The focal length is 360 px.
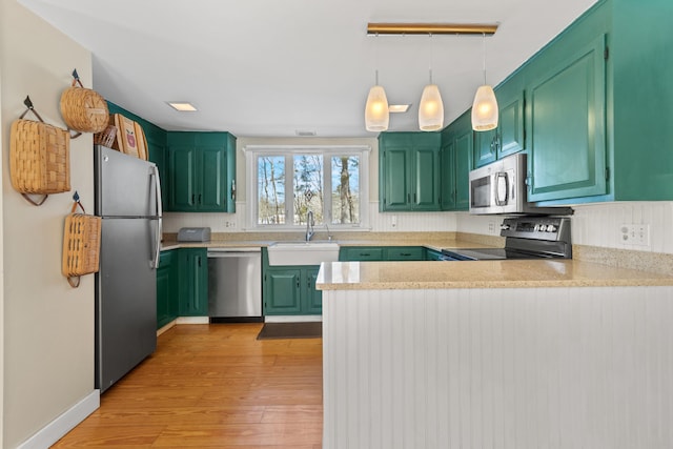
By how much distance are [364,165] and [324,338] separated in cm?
325

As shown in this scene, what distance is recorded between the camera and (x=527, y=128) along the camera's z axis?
89.4 inches

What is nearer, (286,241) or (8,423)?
(8,423)

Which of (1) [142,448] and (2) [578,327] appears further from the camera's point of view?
(1) [142,448]

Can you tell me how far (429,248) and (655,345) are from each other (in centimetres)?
226

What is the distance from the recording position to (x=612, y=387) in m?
1.51

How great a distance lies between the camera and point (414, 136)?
414cm

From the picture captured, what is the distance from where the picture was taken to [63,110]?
6.36ft

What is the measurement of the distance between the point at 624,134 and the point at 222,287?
3.59 metres

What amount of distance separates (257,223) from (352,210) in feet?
4.00

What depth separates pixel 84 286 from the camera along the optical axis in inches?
84.5

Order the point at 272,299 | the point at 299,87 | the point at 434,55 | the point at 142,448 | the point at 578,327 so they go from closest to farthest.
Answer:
1. the point at 578,327
2. the point at 142,448
3. the point at 434,55
4. the point at 299,87
5. the point at 272,299

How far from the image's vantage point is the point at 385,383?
1.50m

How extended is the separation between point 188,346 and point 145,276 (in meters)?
0.88

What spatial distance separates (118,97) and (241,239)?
2.04m

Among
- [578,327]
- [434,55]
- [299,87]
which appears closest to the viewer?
[578,327]

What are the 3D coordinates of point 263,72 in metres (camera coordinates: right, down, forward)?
(-0.51, -1.06, 2.49)

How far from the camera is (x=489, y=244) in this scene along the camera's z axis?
351 cm

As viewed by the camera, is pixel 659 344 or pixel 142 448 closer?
pixel 659 344

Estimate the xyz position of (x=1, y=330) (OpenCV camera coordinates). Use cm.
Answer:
(-149, 47, 159)

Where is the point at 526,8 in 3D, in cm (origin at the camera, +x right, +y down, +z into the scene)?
(93, -105, 175)

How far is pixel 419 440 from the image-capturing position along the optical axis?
1485 mm

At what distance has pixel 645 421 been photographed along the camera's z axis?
1.51 metres
